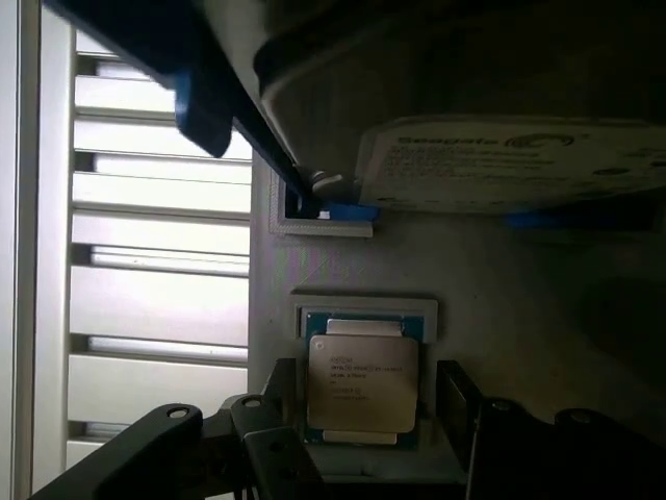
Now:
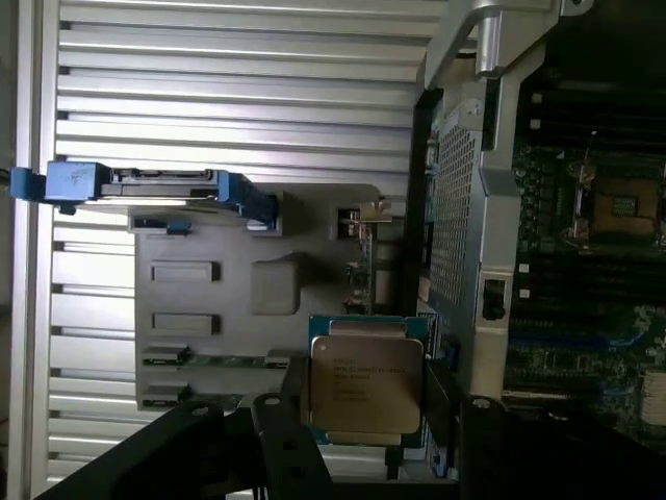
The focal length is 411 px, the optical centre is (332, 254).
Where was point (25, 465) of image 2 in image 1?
out of view
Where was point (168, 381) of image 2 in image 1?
out of view
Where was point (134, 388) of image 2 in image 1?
out of view
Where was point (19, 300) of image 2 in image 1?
out of view
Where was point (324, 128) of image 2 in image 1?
out of view
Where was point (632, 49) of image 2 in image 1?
out of view
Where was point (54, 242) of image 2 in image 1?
[73, 245]
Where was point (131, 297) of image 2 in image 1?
[238, 364]
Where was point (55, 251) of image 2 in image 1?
[75, 265]
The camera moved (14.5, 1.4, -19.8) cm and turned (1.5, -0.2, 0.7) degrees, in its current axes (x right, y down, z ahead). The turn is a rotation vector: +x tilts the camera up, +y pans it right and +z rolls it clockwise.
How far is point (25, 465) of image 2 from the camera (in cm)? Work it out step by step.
In image 1: out of view, so can't triangulate
Depth by eye ≈ 38.5 cm
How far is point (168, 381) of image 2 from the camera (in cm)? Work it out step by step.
In image 1: out of view, so can't triangulate
Depth by eye ≈ 36.7 cm
